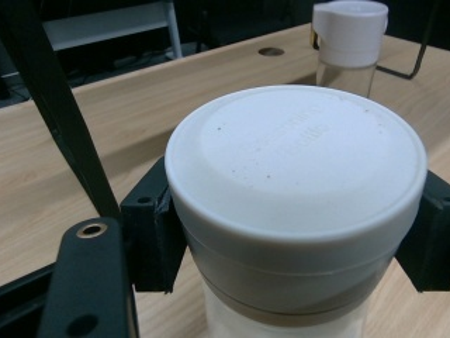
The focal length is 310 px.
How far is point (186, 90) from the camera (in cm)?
48.2
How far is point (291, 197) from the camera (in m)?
0.07
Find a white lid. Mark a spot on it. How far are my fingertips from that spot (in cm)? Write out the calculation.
Where the fingertips would meet: at (286, 174), depth ≈ 11.2 cm
White lid: at (297, 159), depth ≈ 7.3 cm
Ahead = object depth - fingertip depth = 7.3 - 11.2 = -3.9 cm
Right of the fingertips ≈ -0.1 cm
Down from the fingertips ≈ -0.4 cm
Distance = √(ahead² + right² + down²) = √((-3.9)² + (-0.1)² + (-0.4)²) = 3.9 cm
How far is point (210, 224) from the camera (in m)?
0.06
